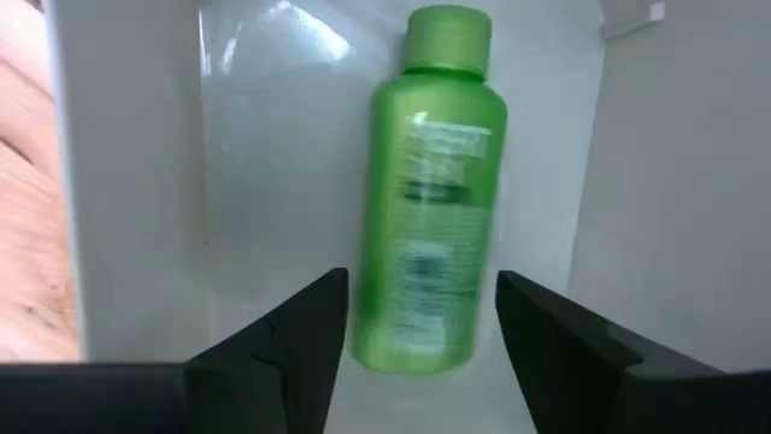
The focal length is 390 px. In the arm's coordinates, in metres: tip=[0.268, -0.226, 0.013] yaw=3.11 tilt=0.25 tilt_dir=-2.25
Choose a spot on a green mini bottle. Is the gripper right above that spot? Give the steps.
Green mini bottle: at (435, 192)
Where the gripper would land: (423, 285)
Offset right in the image ≈ 0.001 m
Offset up in the image ≈ 0.026 m
Image right, in the arm's axes = (cos(yaw), sin(yaw)) = (cos(3.11), sin(3.11)) = (-1.000, 0.032)
Image up, in the arm's axes = (-sin(yaw), cos(yaw)) = (-0.032, -1.000)
Move = offset right × image right + offset up × image up = 0.001 × (-1.000, 0.032) + 0.026 × (-0.032, -1.000) = (-0.002, -0.026) m
Goal = tip + move = (0.268, -0.226) + (-0.002, -0.026) = (0.266, -0.252) m
Length of the move = √((-0.002)² + (-0.026)²) = 0.026 m
Lined up (within 0.02 m)? 0.026 ≥ 0.02, so no
